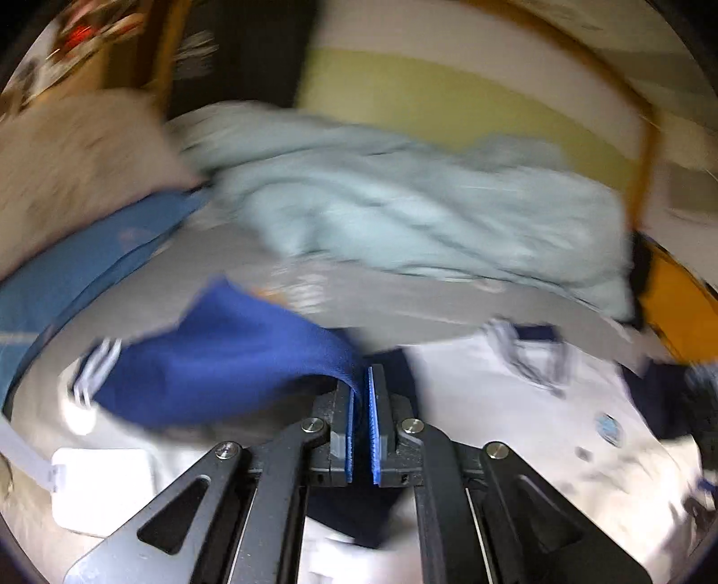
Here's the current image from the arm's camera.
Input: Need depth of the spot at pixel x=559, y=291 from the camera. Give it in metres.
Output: Maybe 0.575 metres.
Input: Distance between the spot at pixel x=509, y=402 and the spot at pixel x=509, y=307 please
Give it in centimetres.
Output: Looks like 24.8 centimetres.
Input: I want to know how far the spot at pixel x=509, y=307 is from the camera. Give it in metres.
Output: I'd estimate 0.490 metres.
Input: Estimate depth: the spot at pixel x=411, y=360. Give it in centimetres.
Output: Its depth is about 34.8 centimetres.
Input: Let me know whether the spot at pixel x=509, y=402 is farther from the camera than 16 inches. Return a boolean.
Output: False
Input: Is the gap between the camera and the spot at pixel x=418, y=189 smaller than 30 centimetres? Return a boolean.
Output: False
